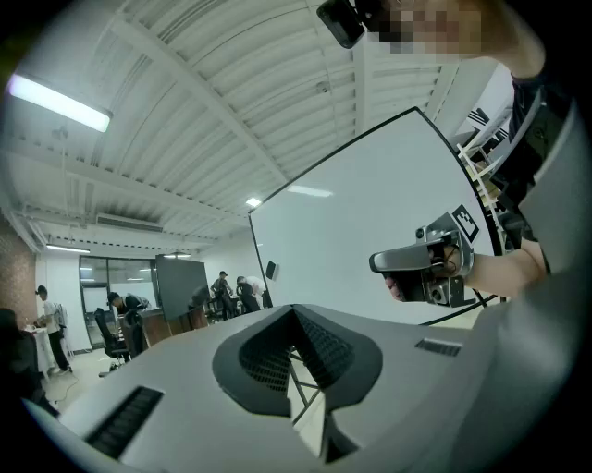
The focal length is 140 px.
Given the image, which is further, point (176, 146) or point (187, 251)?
point (187, 251)

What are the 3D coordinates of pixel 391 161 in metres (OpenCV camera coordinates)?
(0.421, -0.311, 0.487)

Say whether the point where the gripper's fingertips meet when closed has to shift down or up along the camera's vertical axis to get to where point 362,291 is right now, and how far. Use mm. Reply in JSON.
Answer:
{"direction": "down", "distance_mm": 207}

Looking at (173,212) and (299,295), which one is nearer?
(299,295)

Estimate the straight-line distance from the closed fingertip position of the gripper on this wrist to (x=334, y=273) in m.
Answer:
0.582

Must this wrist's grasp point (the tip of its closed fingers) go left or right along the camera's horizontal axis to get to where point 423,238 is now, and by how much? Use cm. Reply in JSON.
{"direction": "right", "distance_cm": 20.9}

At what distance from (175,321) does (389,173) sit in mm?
2726

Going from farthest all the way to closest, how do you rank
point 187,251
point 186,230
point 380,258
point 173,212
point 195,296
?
point 187,251 > point 186,230 > point 173,212 > point 195,296 > point 380,258

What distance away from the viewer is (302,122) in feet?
5.315

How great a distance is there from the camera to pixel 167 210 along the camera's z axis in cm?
233.1

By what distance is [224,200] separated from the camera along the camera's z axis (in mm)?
2827

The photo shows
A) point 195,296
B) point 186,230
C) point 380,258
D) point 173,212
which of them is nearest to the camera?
point 380,258

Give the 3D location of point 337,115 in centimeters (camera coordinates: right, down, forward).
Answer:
(62.4, -169.7, 159.1)

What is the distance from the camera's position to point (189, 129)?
45.69 inches

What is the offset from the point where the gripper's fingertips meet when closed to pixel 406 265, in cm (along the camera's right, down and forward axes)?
(13.0, -1.4, 3.1)

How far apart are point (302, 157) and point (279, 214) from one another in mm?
1976

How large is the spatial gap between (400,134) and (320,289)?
0.836 metres

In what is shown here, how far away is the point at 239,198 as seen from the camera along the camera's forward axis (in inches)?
116.62

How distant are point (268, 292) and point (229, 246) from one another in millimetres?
4251

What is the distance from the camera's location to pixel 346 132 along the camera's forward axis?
1.958 metres

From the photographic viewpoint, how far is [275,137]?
1.757 m

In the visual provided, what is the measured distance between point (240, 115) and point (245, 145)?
0.485 m

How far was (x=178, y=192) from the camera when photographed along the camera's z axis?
6.746 ft

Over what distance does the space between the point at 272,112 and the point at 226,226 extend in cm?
361.0

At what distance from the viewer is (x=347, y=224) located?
0.609 m

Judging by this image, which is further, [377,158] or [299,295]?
[299,295]

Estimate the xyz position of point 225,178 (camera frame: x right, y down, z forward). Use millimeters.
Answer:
(-1199, -967, 2227)
